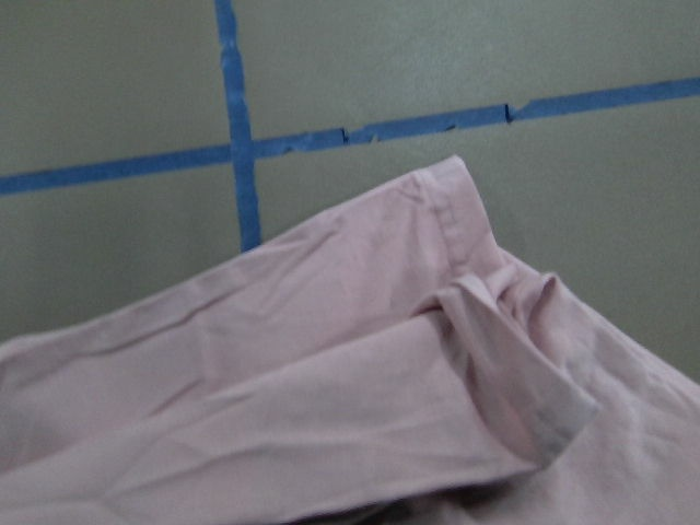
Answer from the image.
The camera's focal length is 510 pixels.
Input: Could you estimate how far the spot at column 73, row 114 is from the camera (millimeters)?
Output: 241 mm.
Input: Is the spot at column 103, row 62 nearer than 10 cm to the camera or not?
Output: No.
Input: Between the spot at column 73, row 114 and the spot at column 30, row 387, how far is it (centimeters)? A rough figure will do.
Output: 13 cm.
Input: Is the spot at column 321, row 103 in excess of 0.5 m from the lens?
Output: No.
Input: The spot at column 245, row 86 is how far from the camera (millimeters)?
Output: 246 mm.
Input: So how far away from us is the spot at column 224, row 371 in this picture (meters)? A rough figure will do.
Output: 0.20 m.
